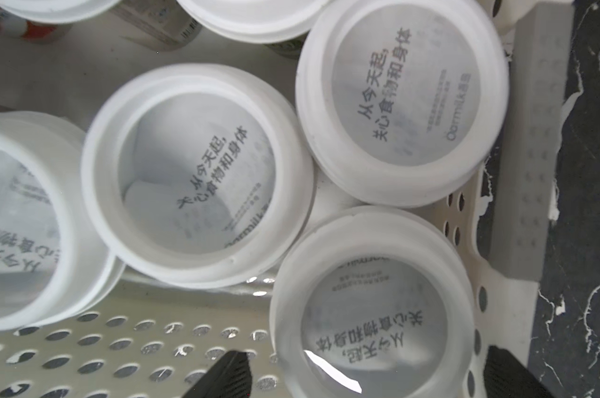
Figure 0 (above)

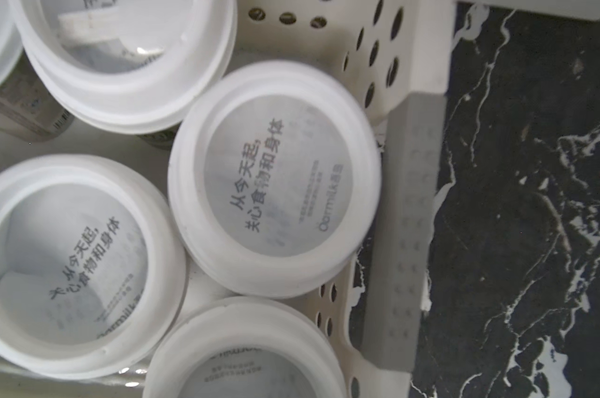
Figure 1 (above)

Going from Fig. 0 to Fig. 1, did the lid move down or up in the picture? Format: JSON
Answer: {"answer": "down"}
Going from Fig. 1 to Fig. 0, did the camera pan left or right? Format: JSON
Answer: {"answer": "left"}
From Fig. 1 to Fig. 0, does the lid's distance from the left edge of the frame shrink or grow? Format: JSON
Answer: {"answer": "grow"}
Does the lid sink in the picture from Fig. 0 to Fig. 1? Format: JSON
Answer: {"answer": "yes"}
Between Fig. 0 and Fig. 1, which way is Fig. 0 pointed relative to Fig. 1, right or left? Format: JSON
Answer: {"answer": "left"}
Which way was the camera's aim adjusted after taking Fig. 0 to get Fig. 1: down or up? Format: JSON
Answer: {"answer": "up"}
